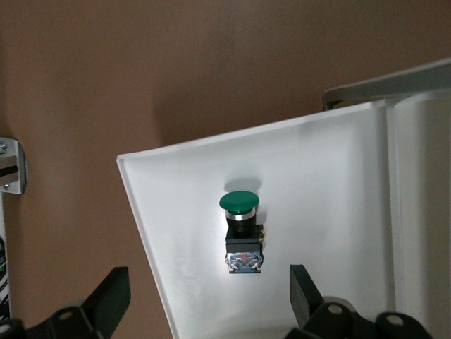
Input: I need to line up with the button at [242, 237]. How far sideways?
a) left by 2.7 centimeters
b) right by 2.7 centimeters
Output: b) right by 2.7 centimeters
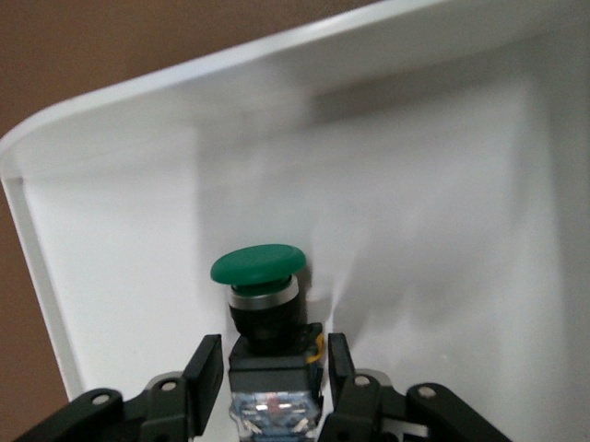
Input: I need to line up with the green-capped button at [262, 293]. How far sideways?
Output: Left by 0.3 centimeters
